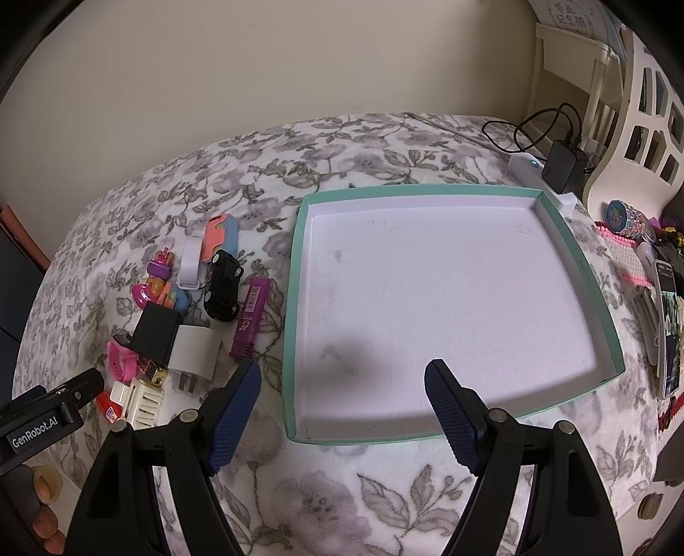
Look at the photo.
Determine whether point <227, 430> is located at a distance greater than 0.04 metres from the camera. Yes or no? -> Yes
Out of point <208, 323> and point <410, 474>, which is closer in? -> Point <410, 474>
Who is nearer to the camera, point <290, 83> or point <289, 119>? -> Point <290, 83>
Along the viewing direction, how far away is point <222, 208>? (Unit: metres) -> 0.323 metres
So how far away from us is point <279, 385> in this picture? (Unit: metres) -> 0.195 metres
